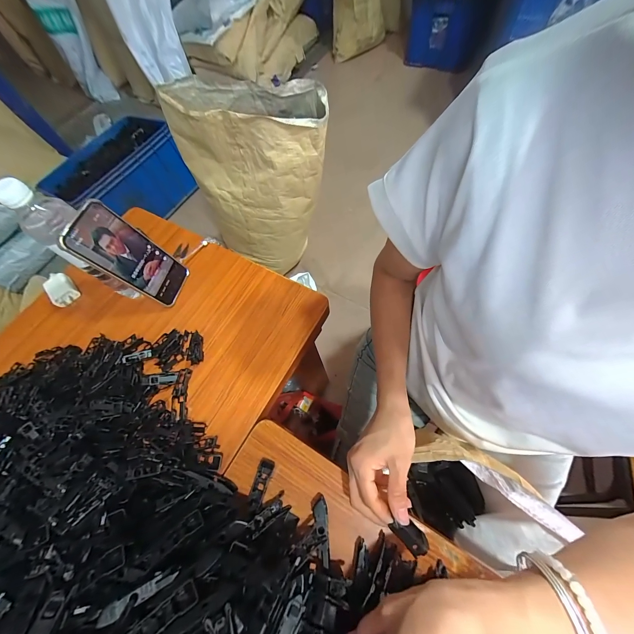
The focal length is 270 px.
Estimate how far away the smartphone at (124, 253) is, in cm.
40.5
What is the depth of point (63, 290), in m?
0.473
